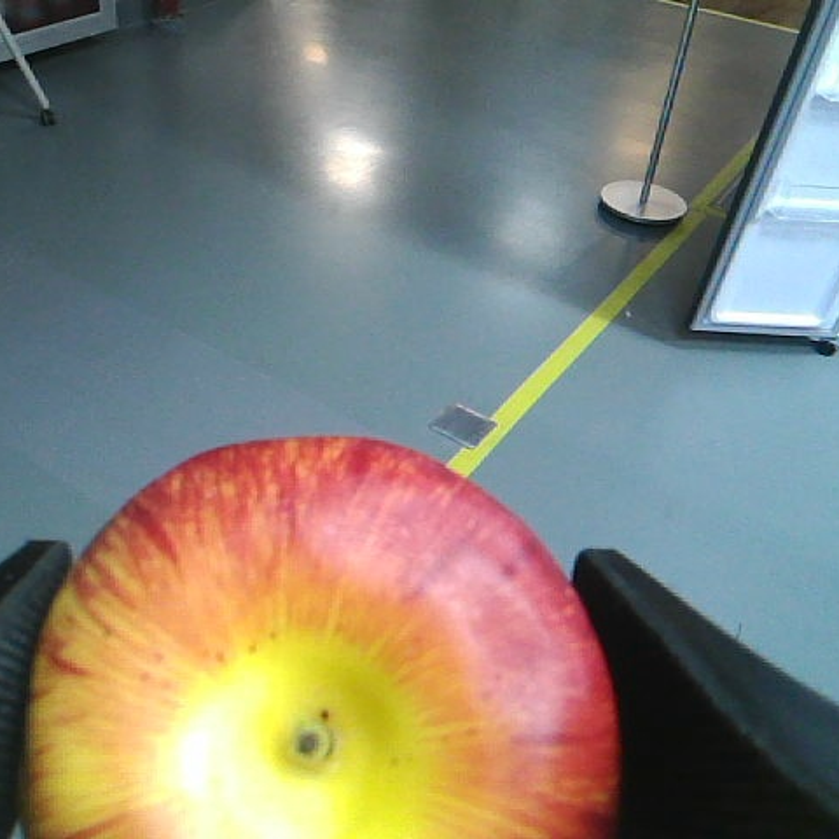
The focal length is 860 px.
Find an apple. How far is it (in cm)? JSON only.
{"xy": [315, 638], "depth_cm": 9.4}
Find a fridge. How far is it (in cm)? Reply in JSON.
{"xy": [801, 257], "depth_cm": 204.7}
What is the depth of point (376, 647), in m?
0.094
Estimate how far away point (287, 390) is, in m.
2.001
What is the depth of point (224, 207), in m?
2.702
